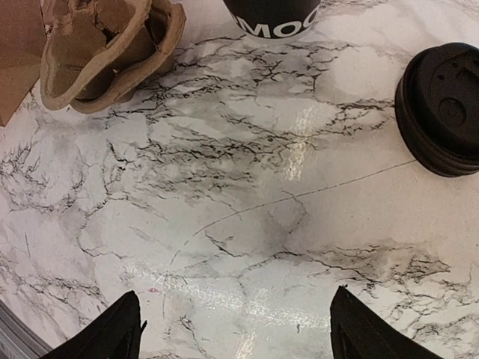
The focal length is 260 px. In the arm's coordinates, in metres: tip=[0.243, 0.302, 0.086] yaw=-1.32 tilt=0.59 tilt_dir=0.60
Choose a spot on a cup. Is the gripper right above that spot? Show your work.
Cup: at (272, 22)
Where the gripper would land: (259, 264)
Gap right in the image ≈ 0.017 m
Gap up in the image ≈ 0.151 m
Image right, in the arm's axes = (cos(yaw), sin(yaw)) = (cos(-1.32), sin(-1.32)) = (0.248, -0.969)
Image up, in the arm's axes = (-sin(yaw), cos(yaw)) = (0.969, 0.248)
Move = gap right × image right + gap up × image up = 0.017 × (0.248, -0.969) + 0.151 × (0.969, 0.248) = (0.151, 0.021) m
Goal = tip + move = (0.243, 0.302) + (0.151, 0.021) = (0.394, 0.323) m
Length of the move = √(0.151² + 0.021²) = 0.152 m
Lined up (within 0.02 m)? 0.152 ≥ 0.02, so no
